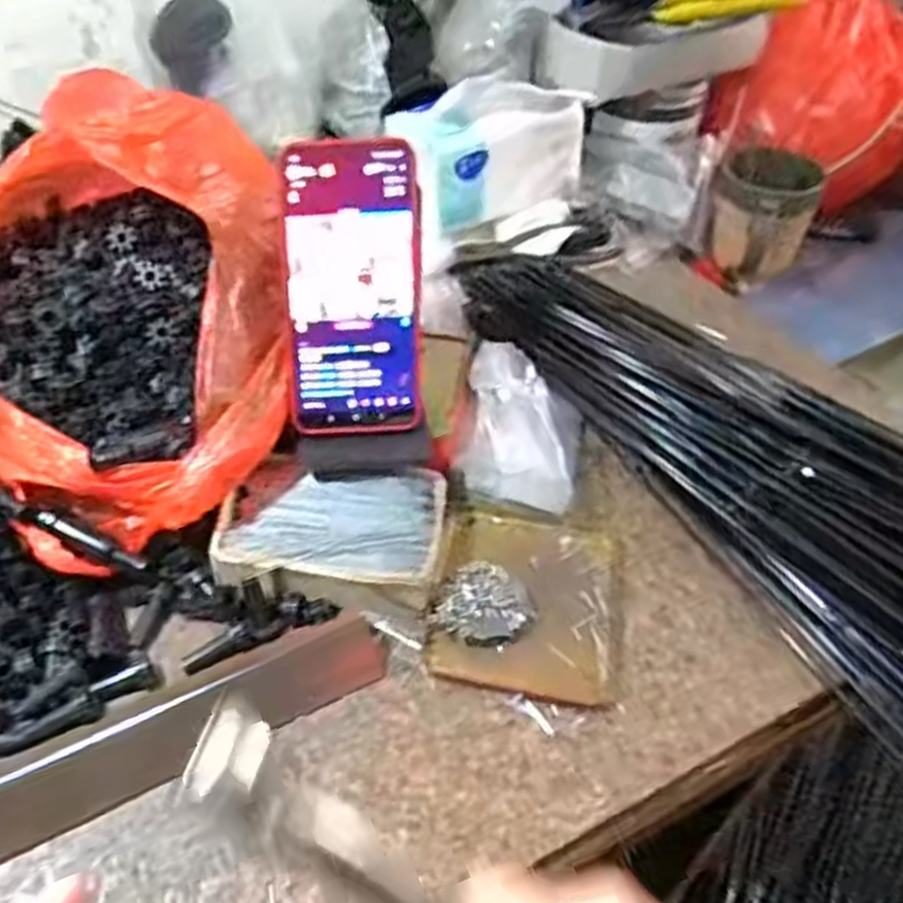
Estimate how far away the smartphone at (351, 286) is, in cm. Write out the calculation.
Opposite edges: (349, 139), (364, 433)
Actual size across the view ≈ 17.1 cm
Size in pixels = √((364 - 349)² + (433 - 139)²) = 294 px
Focal length ≈ 820 px
Distance from the camera = focal length × actual size / size in pixels = 820 × 17.1 / 294 = 47.7 cm
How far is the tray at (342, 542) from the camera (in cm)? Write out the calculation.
Opposite edges: (217, 517), (441, 540)
Actual size across the view ≈ 13.3 cm
Size in pixels = √((441 - 217)² + (540 - 517)²) = 225 px
Distance from the camera = focal length × actual size / size in pixels = 820 × 13.3 / 225 = 48.5 cm
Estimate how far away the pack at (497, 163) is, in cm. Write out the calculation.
Opposite edges: (584, 93), (427, 272)
Actual size across the view ≈ 20.0 cm
Size in pixels = √((584 - 427)² + (272 - 93)²) = 238 px
Distance from the camera = focal length × actual size / size in pixels = 820 × 20.0 / 238 = 68.9 cm
